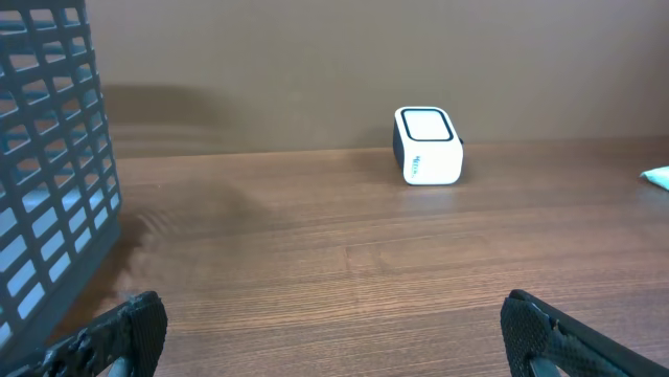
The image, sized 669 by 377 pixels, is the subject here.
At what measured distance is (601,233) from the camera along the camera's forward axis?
16.54 inches

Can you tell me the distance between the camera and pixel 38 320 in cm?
25.8

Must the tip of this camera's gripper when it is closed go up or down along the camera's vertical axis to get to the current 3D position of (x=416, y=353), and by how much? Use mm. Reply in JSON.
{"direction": "down", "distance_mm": 99}

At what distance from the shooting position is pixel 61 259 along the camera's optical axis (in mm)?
279

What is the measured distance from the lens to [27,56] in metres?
0.24

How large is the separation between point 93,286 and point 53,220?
0.09 m

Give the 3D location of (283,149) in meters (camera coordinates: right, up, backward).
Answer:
(-0.095, 0.074, -0.628)

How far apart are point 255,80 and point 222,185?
0.19m

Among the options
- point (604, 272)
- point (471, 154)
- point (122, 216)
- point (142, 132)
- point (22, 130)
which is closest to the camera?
point (22, 130)

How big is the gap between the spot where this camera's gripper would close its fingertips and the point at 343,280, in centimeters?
25.6

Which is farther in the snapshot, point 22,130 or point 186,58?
point 186,58

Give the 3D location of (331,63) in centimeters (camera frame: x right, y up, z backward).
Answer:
(-0.6, 20.9, -56.3)

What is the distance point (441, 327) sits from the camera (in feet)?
0.97

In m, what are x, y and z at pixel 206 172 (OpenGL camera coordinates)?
(-0.208, 0.027, -0.547)

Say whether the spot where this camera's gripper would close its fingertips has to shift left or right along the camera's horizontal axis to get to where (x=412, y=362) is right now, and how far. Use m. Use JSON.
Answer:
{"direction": "right", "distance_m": 0.062}

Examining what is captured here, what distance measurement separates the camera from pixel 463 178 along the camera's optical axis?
540 millimetres

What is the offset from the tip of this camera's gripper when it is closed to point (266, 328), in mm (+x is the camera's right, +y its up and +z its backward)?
(-59, -86, -197)

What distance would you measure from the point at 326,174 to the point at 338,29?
230mm

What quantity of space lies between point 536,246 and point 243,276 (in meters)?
0.34

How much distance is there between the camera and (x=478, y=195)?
494mm

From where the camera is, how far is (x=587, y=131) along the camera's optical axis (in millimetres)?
698

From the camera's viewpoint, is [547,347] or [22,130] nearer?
[547,347]

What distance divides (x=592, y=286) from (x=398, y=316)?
0.680 feet

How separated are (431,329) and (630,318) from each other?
187 mm

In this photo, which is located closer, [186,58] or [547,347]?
[547,347]

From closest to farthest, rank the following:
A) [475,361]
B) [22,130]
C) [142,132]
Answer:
[22,130] < [475,361] < [142,132]

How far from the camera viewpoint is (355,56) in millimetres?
561
